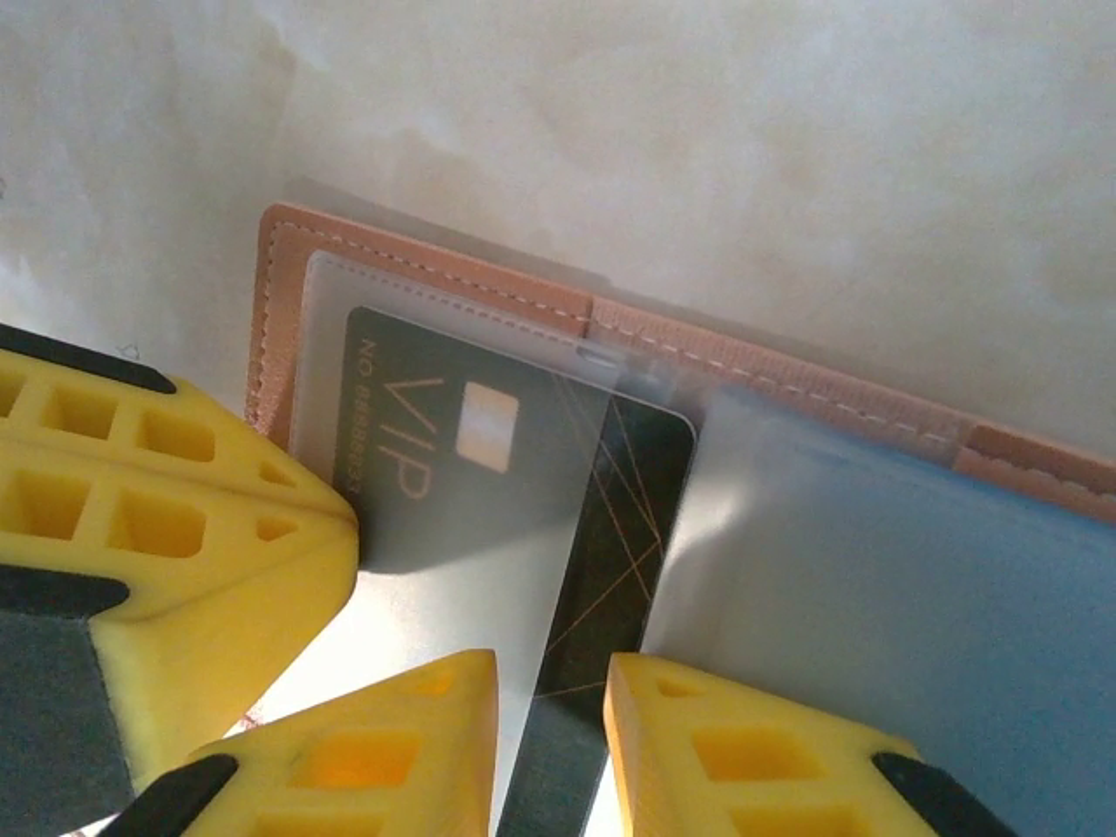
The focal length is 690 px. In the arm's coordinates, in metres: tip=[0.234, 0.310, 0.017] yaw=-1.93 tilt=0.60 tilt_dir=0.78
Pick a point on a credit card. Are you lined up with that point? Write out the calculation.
Credit card: pixel (619, 523)
Going straight down, the gripper lands at: (572, 676)
Error right in the image ≈ 0.006 m
Error up in the image ≈ 0.023 m
Image right, in the arm's axes = (cos(yaw), sin(yaw)) = (cos(-1.93), sin(-1.93)) = (-0.352, -0.936)
Image up, in the arm's axes = (-sin(yaw), cos(yaw)) = (0.936, -0.352)
Move = error right * image right + error up * image up = 0.006 * (-0.352, -0.936) + 0.023 * (0.936, -0.352) = (0.019, -0.014) m
Goal = tip + move = (0.234, 0.310) + (0.019, -0.014) = (0.253, 0.296) m
Distance to move = sqrt(0.019^2 + (-0.014)^2) = 0.024 m
Lined up (within 0.02 m)? 0.024 >= 0.02, so no
